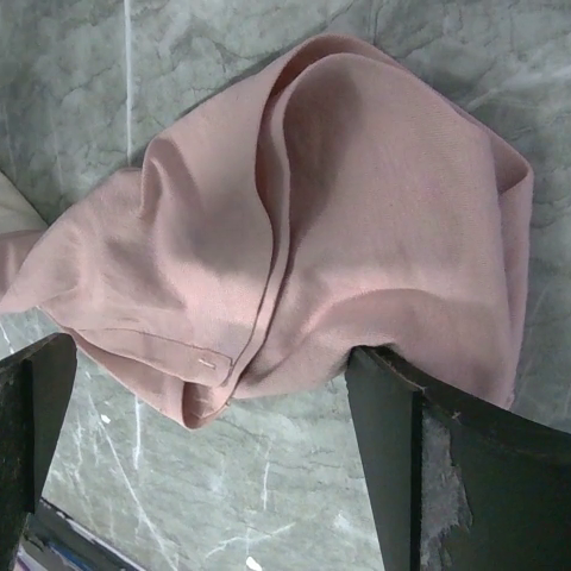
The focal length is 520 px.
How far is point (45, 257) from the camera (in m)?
0.186
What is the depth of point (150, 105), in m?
0.161
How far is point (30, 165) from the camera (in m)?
0.220
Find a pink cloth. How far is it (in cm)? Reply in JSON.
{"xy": [311, 232], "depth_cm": 12.9}
